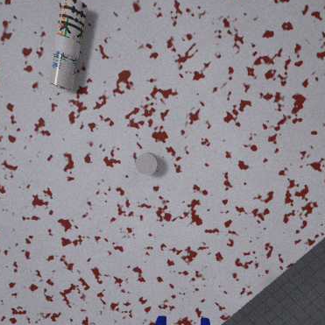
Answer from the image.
Input: How far does the hand need to go straight ahead to be even with the battery?
Output: Approximately 116 millimetres
Input: How far do I shift left or right to line up with the battery?
Output: Left: 97 millimetres
Input: Give me the side offset to the cap, measured from the fingertips.
Output: Left: 39 millimetres
Input: With 260 millimetres more along my pointing direction, would I still be short of the cap? Return a boolean.
Output: False
